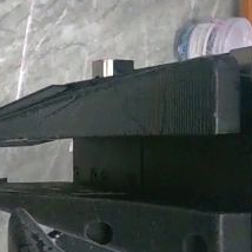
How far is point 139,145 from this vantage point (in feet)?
0.634

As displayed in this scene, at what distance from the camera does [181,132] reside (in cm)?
15.8

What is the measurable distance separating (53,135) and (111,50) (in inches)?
12.41

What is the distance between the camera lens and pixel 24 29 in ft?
1.284

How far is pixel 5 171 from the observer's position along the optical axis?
40.4 cm

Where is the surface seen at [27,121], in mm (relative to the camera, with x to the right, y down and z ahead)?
(-34, -2, 177)

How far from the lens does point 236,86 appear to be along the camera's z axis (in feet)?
0.508

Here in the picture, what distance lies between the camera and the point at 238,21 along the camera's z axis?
1.820ft

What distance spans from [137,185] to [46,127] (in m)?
0.041

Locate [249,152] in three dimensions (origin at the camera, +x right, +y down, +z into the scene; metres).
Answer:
(0.033, 0.008, 0.159)

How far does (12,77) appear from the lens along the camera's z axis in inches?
15.37

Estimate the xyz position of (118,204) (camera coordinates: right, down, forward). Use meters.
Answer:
(-0.003, 0.025, 0.170)

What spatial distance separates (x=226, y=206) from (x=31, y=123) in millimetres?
68

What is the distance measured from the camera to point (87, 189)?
0.204m

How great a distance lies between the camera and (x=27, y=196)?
17.8cm
